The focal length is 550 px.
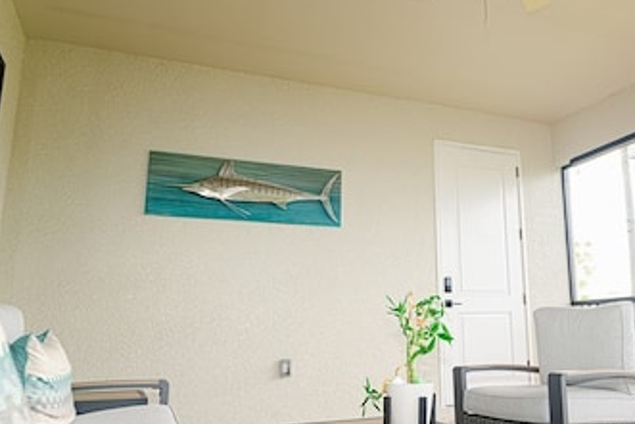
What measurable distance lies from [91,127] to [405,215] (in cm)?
235

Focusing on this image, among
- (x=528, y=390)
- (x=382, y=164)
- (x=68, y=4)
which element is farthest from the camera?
(x=382, y=164)

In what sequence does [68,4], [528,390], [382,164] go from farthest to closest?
1. [382,164]
2. [68,4]
3. [528,390]

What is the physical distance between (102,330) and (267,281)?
3.50 feet

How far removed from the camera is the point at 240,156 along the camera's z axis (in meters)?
4.30

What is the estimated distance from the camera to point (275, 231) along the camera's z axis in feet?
14.0

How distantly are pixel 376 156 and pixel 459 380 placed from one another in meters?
2.30

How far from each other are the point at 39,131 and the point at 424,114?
284cm

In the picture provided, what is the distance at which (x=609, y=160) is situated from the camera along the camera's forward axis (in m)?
4.56

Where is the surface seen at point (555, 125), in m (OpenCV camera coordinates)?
(2.34, -0.85, 5.09)

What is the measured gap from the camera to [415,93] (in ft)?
15.1

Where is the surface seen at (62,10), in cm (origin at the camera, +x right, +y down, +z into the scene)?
(-150, -123, 375)

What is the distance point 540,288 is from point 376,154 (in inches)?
75.8

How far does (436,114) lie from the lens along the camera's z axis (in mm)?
4820

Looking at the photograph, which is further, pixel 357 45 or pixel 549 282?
pixel 549 282

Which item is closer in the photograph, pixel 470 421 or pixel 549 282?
pixel 470 421

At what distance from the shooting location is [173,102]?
4.27 m

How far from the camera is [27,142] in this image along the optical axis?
159 inches

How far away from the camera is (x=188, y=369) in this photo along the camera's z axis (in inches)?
154

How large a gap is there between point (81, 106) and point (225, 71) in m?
0.99

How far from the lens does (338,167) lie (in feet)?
14.7

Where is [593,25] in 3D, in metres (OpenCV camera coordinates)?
(1.82, -1.23, 3.35)

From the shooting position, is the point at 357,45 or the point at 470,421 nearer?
the point at 470,421
